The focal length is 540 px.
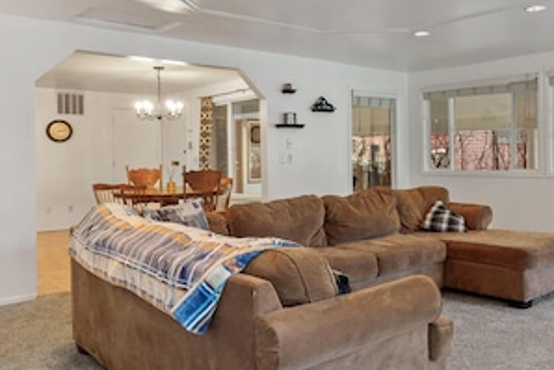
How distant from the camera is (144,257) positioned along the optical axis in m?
2.43

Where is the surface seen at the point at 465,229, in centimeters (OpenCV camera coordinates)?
(175, 42, 482)

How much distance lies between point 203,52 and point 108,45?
877mm

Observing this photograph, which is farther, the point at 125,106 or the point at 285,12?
the point at 125,106

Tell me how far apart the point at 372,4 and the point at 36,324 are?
3.27 metres

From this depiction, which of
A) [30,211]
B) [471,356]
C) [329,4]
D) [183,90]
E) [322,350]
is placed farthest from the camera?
[183,90]

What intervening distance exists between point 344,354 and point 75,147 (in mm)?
8212

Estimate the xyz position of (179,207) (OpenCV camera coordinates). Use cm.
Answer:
(-60, 14, 384)

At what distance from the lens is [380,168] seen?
738cm

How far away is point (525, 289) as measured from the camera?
3717 millimetres

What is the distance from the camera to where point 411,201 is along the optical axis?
198 inches

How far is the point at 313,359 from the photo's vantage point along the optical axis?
5.85 feet

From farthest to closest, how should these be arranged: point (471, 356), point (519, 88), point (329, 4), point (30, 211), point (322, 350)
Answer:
point (519, 88) > point (30, 211) > point (329, 4) > point (471, 356) > point (322, 350)

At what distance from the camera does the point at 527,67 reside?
18.9 ft

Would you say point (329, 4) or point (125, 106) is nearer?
point (329, 4)

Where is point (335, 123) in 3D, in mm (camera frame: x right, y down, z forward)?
(746, -751, 6611)

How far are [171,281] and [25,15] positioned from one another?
136 inches

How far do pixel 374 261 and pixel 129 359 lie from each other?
1798mm

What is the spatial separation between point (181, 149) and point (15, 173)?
494cm

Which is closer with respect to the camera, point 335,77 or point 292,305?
point 292,305

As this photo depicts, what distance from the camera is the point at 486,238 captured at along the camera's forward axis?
14.1ft

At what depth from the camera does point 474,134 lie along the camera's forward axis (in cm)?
666

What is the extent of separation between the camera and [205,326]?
79.3 inches
